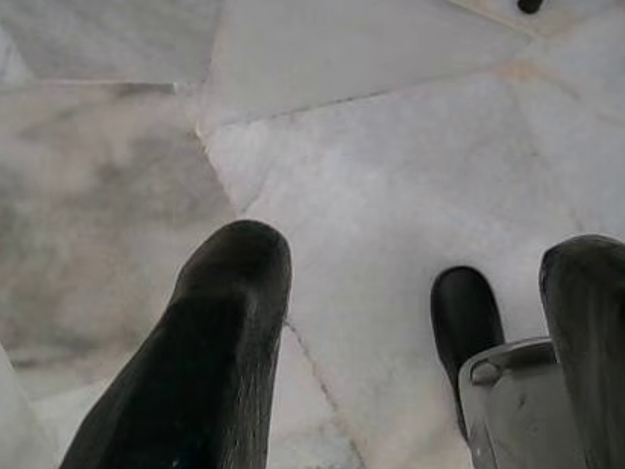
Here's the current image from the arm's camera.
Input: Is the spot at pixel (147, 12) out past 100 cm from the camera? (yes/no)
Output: no
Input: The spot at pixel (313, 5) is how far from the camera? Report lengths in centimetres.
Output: 66.2 cm
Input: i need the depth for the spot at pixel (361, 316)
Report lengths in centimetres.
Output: 65.0 cm
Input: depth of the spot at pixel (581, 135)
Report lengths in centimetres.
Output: 61.6 cm
